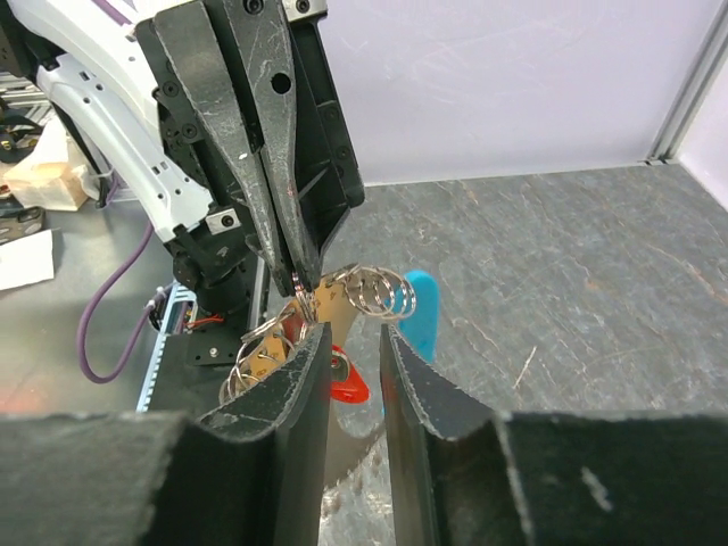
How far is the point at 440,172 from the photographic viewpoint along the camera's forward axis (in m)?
0.851

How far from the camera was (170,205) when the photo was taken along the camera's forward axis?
46.1cm

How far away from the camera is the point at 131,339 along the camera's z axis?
0.552 metres

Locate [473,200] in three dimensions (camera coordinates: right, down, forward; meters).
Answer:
(0.183, -0.120, 0.728)

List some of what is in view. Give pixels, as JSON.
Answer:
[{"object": "keyring", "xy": [381, 294]}]

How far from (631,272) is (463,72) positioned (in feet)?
1.307

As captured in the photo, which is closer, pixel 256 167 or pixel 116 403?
pixel 256 167

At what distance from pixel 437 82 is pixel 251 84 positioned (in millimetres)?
628

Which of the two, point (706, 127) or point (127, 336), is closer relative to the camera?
point (127, 336)

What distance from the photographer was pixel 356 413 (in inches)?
19.13

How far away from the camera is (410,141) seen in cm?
79.8

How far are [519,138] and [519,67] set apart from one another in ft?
0.429

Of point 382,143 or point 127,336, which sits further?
point 382,143

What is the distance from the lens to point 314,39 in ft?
0.649

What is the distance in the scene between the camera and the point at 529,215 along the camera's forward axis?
0.696 m

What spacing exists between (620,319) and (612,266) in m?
0.093

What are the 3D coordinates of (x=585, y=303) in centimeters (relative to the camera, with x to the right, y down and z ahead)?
(28.9, 3.8, 57.3)

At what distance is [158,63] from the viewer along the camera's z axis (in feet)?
0.596
